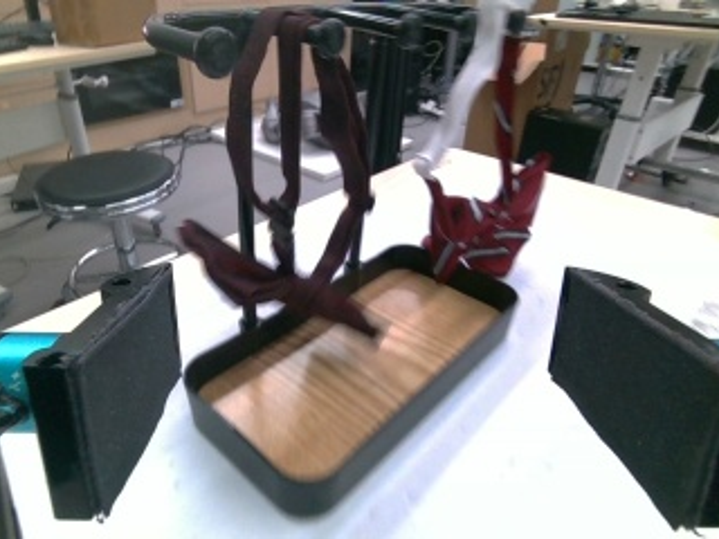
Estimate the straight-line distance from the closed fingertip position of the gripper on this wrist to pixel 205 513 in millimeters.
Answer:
154

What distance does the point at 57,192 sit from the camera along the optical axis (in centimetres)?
99.2

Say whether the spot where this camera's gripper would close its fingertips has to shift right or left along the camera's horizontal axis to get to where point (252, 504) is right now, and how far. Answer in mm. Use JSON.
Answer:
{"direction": "left", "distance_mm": 48}

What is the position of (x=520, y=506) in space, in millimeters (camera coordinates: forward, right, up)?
(227, 72, -107)

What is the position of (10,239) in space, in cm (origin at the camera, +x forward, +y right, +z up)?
(161.6, -123.6, 10.8)

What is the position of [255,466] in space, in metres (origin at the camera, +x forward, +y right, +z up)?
(0.211, -0.046, -0.087)

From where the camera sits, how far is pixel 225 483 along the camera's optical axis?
0.729 feet

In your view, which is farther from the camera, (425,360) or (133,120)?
(133,120)

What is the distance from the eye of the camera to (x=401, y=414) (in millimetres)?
233

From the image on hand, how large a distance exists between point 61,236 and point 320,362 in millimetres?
1733

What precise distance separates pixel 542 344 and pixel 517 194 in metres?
0.105

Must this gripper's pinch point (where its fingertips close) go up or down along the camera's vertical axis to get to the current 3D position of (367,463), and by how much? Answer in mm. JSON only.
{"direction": "down", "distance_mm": 82}

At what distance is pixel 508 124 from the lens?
0.994 ft

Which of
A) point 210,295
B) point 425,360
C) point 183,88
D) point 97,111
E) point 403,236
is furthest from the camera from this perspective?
point 183,88

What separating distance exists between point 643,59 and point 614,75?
2.627 m

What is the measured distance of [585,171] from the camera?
2019mm

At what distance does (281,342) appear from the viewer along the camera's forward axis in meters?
0.293

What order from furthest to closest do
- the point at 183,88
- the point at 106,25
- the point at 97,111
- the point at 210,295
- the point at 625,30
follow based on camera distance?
the point at 183,88 → the point at 97,111 → the point at 625,30 → the point at 106,25 → the point at 210,295

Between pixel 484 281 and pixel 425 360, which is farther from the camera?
pixel 484 281

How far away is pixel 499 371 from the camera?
0.302 metres

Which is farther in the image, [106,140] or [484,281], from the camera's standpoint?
[106,140]

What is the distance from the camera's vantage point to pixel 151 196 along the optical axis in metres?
1.057

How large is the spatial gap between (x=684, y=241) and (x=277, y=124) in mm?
2291

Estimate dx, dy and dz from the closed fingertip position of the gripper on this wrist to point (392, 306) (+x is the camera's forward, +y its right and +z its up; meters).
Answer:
(0.220, 0.022, -0.018)

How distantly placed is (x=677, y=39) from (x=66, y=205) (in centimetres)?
182.5

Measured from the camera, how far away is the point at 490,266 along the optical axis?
0.394 m

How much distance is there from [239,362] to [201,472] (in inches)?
2.55
